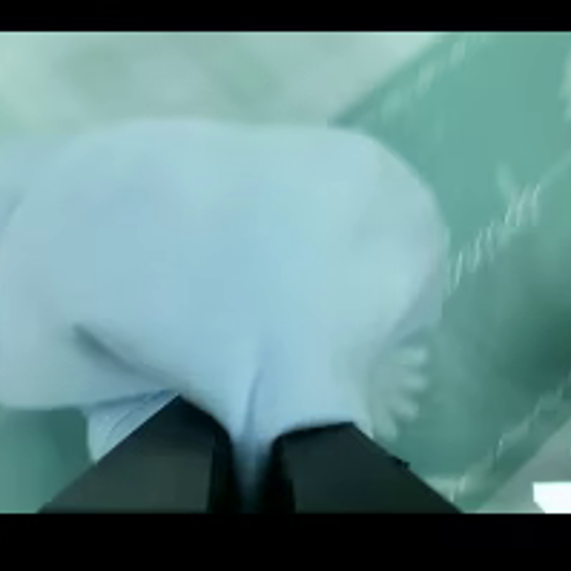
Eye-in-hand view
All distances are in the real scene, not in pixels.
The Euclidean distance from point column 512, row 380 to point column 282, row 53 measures 0.276m.
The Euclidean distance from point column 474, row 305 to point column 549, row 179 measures 0.113m.
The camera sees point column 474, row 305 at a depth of 0.468m.
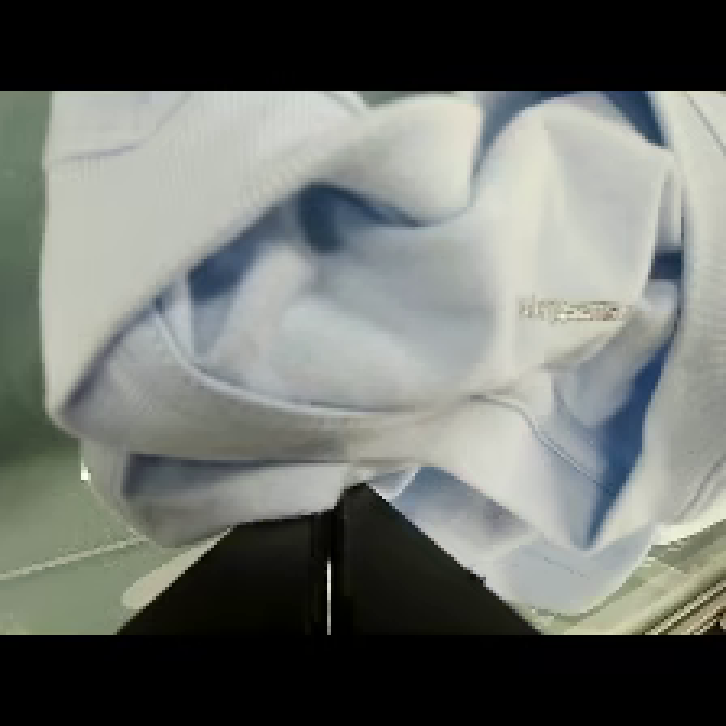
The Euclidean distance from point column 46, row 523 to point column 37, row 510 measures 0.004m.
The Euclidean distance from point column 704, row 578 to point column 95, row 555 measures 0.461m.
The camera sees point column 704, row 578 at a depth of 0.510m.
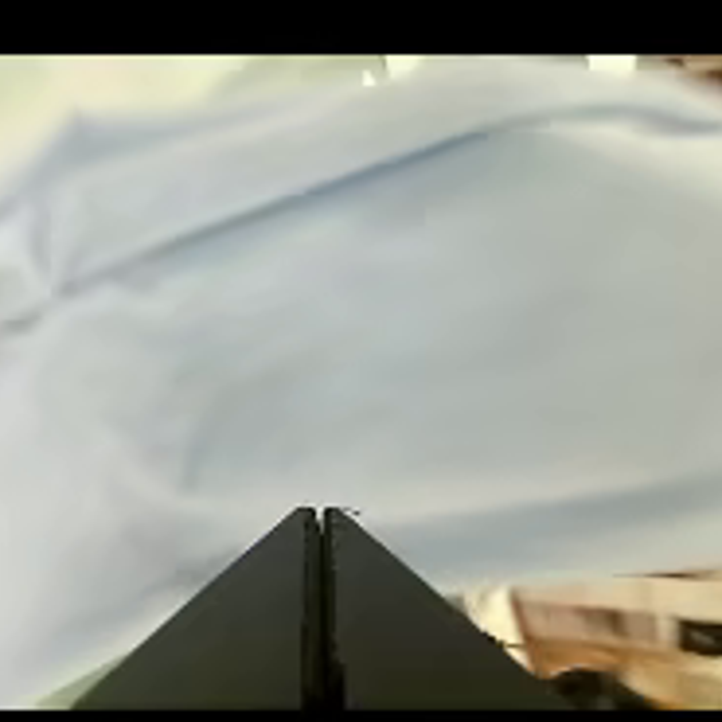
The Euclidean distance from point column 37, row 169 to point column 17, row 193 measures 0.012m.
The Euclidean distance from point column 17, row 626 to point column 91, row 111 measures 0.179m.
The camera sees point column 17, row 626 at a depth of 0.304m.
